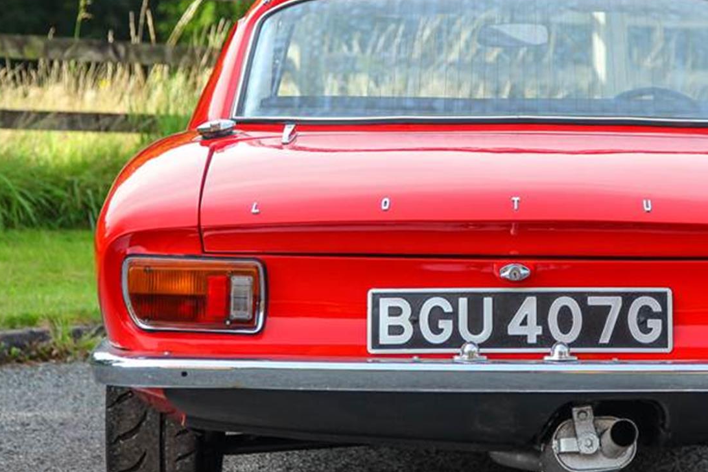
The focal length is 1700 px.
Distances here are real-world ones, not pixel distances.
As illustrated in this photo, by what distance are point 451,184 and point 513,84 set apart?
0.75 meters

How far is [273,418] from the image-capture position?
370 cm

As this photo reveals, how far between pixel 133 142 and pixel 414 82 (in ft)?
23.9

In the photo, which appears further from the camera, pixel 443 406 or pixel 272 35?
pixel 272 35

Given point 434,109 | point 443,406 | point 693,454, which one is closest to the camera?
point 443,406

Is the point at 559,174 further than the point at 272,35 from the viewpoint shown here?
No

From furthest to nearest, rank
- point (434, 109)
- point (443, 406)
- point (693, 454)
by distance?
point (693, 454), point (434, 109), point (443, 406)

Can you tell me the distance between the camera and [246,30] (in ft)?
14.8

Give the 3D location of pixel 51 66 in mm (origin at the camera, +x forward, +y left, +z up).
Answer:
(12902, 2254, 1269)

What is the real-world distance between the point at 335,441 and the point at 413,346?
0.37 meters

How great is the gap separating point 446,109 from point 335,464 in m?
1.41

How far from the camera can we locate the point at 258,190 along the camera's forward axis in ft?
12.2

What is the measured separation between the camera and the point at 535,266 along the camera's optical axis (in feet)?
11.8

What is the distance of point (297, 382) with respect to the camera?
3.59m

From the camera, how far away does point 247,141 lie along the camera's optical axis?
403cm

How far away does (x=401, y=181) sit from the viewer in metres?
3.67

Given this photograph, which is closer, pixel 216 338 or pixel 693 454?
pixel 216 338

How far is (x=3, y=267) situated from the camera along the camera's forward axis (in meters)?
9.14

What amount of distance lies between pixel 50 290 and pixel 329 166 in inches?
193

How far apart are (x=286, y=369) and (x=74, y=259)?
611cm

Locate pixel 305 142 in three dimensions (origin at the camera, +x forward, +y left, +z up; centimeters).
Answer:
(398, 11, 22)

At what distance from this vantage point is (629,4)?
14.7 ft

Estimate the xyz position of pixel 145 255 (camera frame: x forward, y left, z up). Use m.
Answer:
(3.73, 0.45, -0.04)
